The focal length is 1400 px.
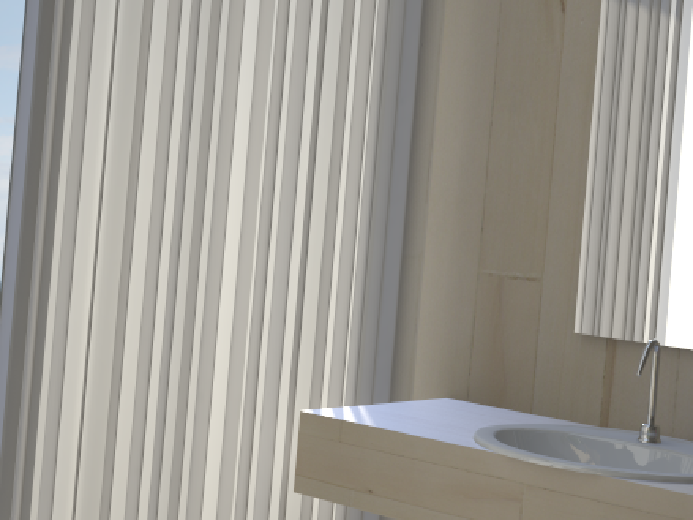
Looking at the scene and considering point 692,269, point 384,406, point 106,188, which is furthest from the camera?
point 384,406

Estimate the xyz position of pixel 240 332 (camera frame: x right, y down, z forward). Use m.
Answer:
(-0.22, 0.15, 2.97)

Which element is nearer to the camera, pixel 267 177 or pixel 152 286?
pixel 152 286

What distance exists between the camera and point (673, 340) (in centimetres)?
303

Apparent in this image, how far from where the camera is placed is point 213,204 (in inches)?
114

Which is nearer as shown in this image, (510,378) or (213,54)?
(213,54)

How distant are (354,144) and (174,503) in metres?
0.91

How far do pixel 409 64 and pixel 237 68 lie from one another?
0.59 metres

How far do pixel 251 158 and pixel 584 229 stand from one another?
79 cm

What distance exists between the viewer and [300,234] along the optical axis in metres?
3.11

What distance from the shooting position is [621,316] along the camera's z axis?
311 centimetres

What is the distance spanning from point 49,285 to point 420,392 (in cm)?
118

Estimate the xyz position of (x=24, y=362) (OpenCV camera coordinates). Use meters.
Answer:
(-0.59, 0.19, 2.57)

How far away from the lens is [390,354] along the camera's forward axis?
336cm

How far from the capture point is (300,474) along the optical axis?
304 centimetres

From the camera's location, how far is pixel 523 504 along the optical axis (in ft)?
8.75

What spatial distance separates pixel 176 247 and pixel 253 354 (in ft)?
1.09

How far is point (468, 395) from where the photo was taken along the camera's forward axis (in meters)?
3.41

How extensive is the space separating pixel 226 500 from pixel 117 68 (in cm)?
94

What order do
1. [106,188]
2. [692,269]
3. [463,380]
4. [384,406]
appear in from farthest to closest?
[463,380] → [384,406] → [692,269] → [106,188]

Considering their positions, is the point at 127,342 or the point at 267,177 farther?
the point at 267,177

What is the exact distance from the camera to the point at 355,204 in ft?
10.5

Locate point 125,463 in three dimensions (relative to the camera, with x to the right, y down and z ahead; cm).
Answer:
(-44, 40, 279)
